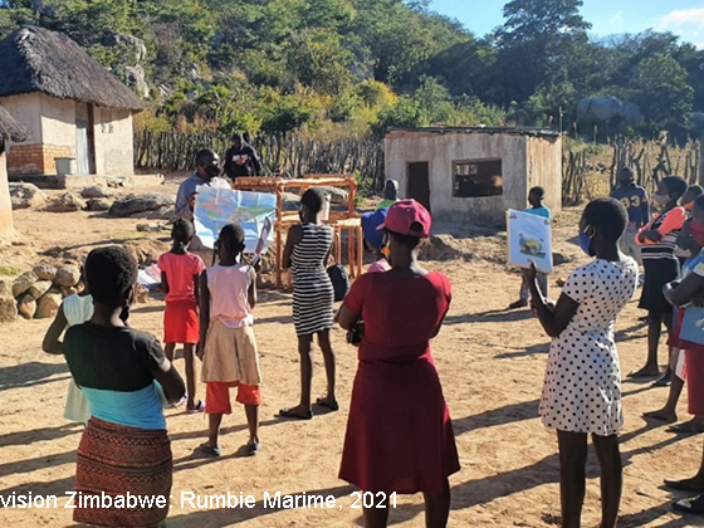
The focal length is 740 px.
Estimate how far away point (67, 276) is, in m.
9.078
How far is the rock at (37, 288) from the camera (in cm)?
876.6
